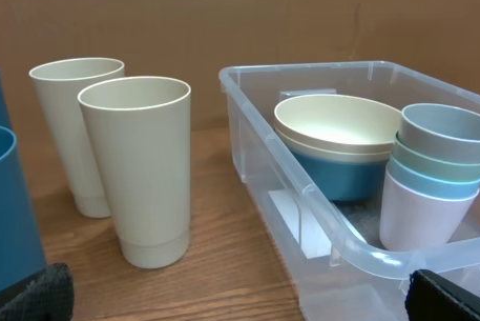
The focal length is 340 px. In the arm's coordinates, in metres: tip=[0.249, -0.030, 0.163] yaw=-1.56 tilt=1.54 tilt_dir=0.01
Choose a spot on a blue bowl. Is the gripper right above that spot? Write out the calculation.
Blue bowl: at (438, 188)
Going straight down, the gripper lands: below the picture
Gap right in the picture: about 0.163 m
Gap up in the picture: about 0.164 m
Picture right, in the arm's axes = (cos(yaw), sin(yaw)) = (cos(-1.56), sin(-1.56)) = (0.011, -1.000)
Picture up, in the arm's axes = (-sin(yaw), cos(yaw)) = (1.000, 0.011)
Move = gap right * picture right + gap up * picture up = 0.163 * (0.011, -1.000) + 0.164 * (1.000, 0.011) = (0.166, -0.161) m
Target = tip + move = (0.249, -0.030) + (0.166, -0.161) = (0.415, -0.191) m
Length of the move = sqrt(0.166^2 + (-0.161)^2) = 0.231 m
Lined up (within 0.02 m)? 0.231 >= 0.02, so no
